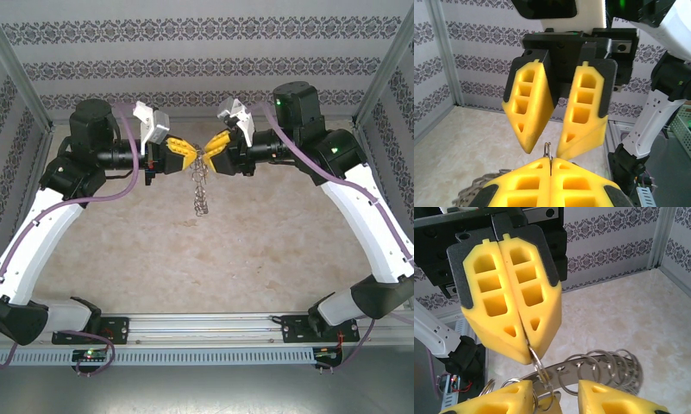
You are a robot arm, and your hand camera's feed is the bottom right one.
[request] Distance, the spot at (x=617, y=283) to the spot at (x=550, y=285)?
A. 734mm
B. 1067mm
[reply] A
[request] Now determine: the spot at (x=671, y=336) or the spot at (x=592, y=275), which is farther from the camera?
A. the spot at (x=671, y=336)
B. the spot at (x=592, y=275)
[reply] B
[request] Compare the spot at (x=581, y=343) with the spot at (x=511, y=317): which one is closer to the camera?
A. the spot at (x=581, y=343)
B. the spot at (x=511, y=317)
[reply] B
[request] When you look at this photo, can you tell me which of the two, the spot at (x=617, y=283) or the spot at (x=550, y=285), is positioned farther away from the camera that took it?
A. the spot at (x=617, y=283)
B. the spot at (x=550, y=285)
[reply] A
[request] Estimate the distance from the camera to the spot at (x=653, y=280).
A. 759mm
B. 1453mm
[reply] A
